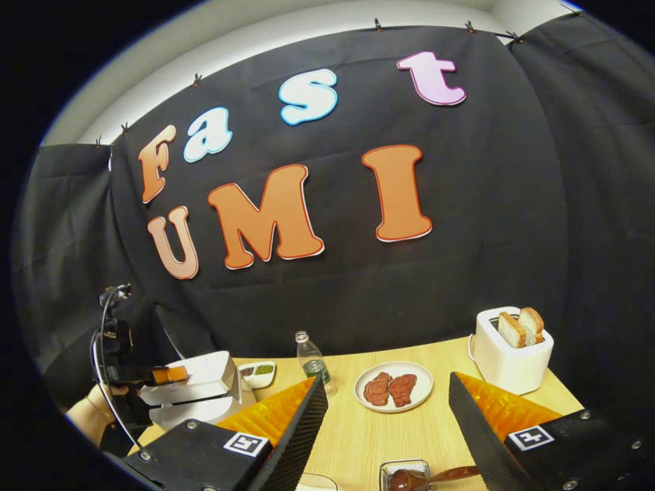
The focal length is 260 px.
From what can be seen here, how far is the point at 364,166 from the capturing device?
2.252 ft

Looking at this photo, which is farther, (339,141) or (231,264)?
(231,264)

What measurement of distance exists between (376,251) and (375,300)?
17.0 centimetres

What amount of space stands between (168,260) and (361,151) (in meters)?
0.902

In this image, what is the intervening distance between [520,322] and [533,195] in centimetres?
46.6

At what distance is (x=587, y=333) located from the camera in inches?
16.66

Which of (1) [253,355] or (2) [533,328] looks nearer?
(2) [533,328]

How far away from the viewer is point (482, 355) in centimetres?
44.8

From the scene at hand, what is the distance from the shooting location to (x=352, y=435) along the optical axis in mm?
391

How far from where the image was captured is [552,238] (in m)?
0.565

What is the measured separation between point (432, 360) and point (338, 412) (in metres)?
0.307

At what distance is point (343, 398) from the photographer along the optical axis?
0.533m

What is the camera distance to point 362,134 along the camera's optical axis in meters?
0.672

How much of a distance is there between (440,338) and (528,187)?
2.050ft

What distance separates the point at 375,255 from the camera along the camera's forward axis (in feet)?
2.370

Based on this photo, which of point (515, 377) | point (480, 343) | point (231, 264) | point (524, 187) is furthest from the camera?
point (231, 264)

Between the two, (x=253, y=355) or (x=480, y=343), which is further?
(x=253, y=355)

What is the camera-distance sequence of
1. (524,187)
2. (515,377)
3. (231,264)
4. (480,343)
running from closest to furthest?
(515,377) → (480,343) → (524,187) → (231,264)

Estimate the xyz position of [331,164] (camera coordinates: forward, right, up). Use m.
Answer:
(0.704, 0.004, 0.265)

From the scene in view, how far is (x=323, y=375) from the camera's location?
1.787 ft

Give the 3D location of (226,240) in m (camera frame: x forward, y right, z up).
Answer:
(0.813, -0.344, 0.024)

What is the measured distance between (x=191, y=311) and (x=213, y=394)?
28.43 inches

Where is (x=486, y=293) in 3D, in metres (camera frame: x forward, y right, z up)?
(0.656, 0.484, -0.165)
